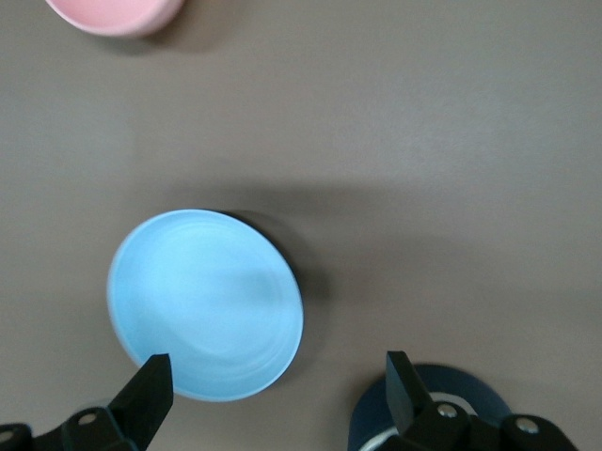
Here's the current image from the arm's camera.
Input: The surface at (104, 92) is how far from the surface at (246, 262)?
Output: ~22.4 centimetres
Input: The surface at (340, 396) is how far from the surface at (277, 338)?
Output: ~8.9 centimetres
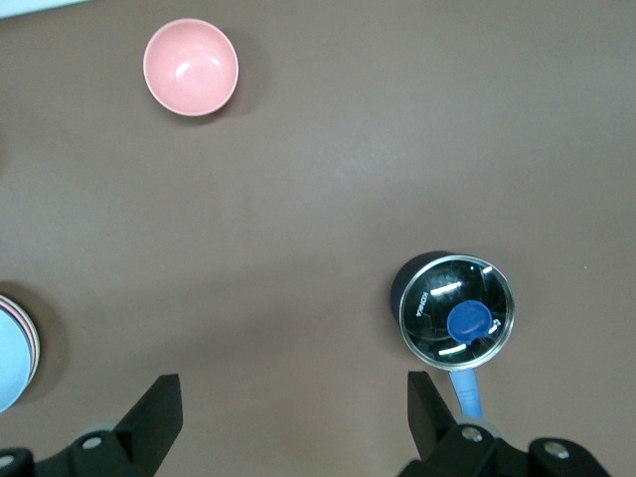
Input: The surface at (490, 436) is how far from the surface at (565, 407)?
Output: ~73.3 centimetres
Input: The surface at (98, 121) is how far from the surface at (470, 322)?
Output: ~64.1 centimetres
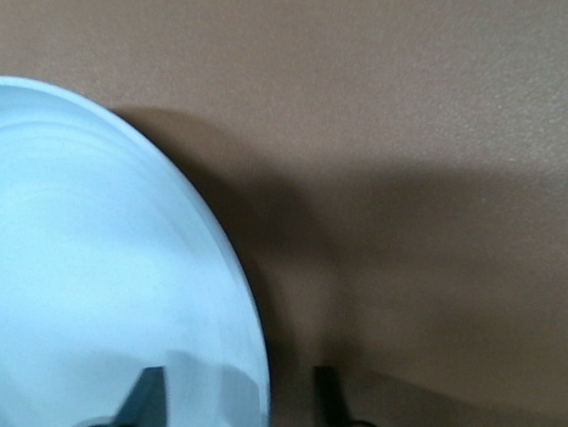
Input: The surface at (304, 333) is how far from the surface at (103, 151)?
Output: ~10.0 centimetres
Input: The surface at (29, 173) is how far from the surface at (301, 288)?
Output: ~11.8 centimetres
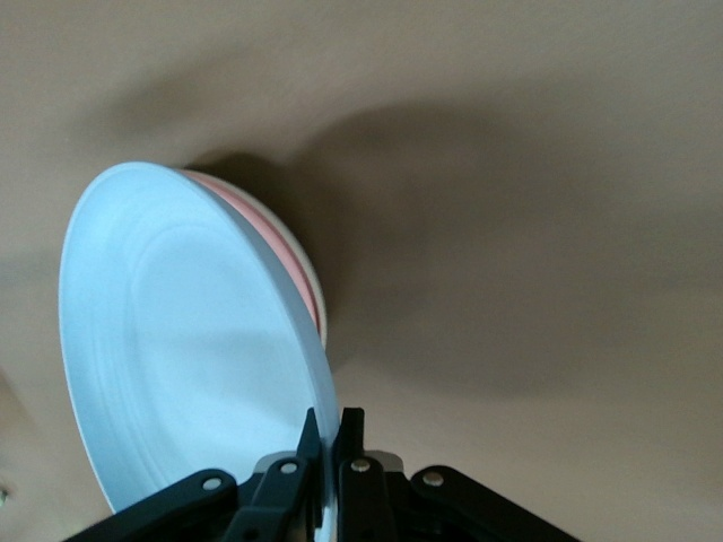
Input: The surface at (241, 155) is how far from the surface at (643, 360)?
Output: ~27.2 centimetres
Input: The surface at (656, 448) is how far from the surface at (211, 211)?
Output: ~28.7 centimetres
